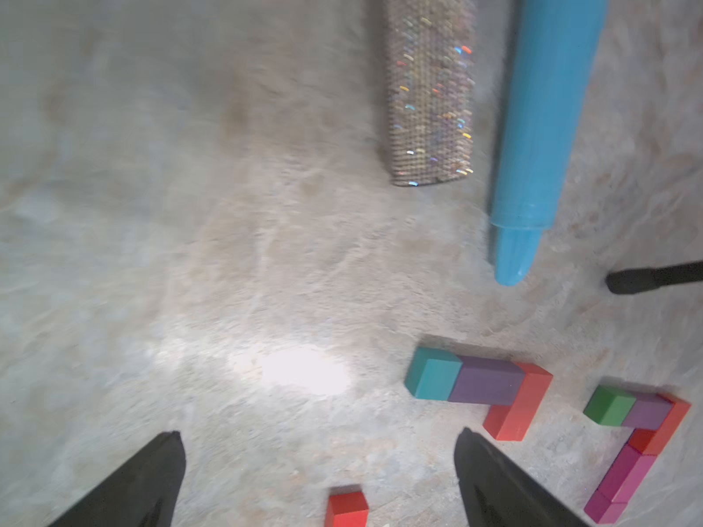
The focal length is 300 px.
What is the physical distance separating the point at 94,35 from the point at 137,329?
0.124 m

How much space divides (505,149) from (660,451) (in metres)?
0.365

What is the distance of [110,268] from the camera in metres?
0.134

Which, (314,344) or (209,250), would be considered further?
(314,344)

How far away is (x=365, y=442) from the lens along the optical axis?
8.58 inches

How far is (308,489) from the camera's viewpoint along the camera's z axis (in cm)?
21.3

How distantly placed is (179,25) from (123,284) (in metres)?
0.114

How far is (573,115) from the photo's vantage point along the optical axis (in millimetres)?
159

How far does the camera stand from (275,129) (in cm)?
14.4

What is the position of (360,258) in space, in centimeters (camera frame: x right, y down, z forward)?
(0.4, -0.2, 17.7)

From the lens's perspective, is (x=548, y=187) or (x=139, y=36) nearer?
(x=139, y=36)

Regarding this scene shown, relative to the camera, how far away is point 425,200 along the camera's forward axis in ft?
0.595

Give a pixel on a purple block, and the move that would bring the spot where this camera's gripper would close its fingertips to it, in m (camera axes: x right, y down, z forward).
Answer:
(647,410), offset (0.282, 0.074, 0.206)

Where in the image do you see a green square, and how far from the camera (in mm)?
[608, 403], 278 mm

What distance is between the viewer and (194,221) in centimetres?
14.1

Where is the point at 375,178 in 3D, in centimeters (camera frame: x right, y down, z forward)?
(1.2, -4.3, 16.8)

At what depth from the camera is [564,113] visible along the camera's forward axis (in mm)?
158

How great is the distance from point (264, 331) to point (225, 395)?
0.045 m

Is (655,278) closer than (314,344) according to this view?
No
